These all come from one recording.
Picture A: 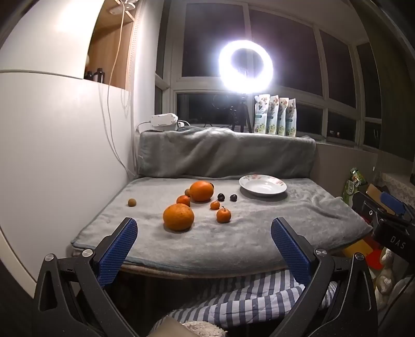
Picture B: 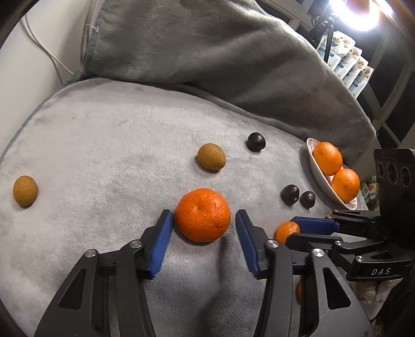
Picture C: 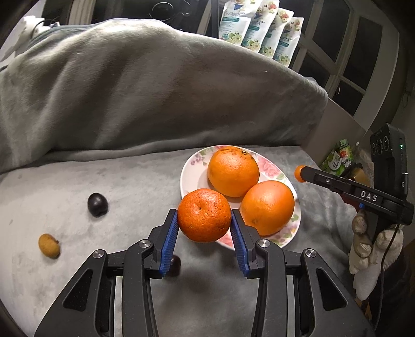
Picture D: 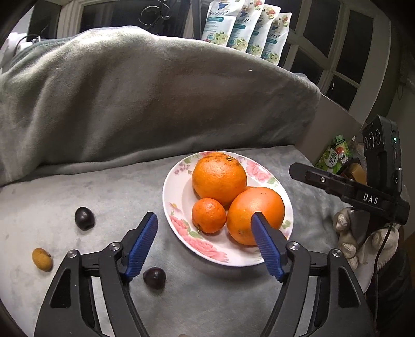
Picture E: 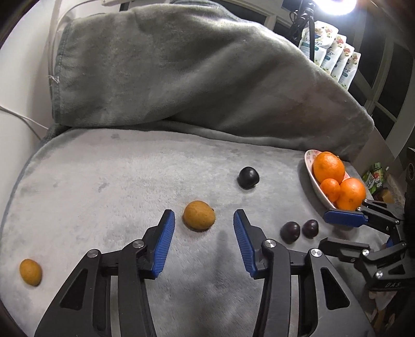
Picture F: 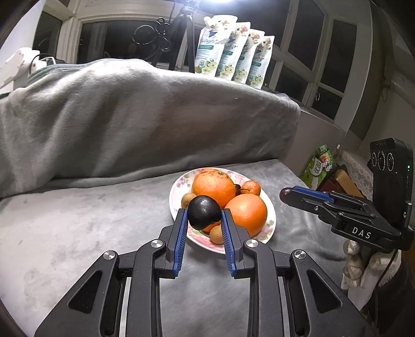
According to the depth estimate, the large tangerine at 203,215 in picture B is 10.5 centimeters from the camera.
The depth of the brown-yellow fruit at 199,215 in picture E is 13.9 centimeters.
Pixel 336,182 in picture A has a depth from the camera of 70.4 centimeters.
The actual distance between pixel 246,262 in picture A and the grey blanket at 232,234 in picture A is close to 8.3 centimeters.
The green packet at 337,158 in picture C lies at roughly 55.2 centimeters from the camera.
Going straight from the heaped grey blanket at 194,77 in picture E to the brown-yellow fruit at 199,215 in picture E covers 17.1 centimeters.
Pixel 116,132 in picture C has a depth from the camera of 21.7 centimeters.
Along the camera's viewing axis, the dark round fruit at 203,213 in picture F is 11.4 centimeters out.
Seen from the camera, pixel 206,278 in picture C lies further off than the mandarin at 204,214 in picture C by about 4.0 centimeters.
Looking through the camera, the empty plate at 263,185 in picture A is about 59.6 centimeters away.
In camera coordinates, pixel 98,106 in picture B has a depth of 16.2 centimeters.
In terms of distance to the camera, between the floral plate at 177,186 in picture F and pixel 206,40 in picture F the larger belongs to pixel 206,40 in picture F.
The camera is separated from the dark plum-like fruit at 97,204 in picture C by 15.2 centimeters.
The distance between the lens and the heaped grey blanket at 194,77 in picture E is 18.5 centimeters.
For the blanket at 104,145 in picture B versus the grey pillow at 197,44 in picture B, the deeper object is the grey pillow.
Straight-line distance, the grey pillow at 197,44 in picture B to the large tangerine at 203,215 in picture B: 23.9 centimeters.
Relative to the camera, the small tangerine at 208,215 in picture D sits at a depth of 16.4 centimeters.
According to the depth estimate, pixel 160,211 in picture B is 11.9 centimeters from the camera.
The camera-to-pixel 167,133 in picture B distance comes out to 17.6 centimeters.
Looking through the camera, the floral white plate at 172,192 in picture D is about 19.2 centimeters away.
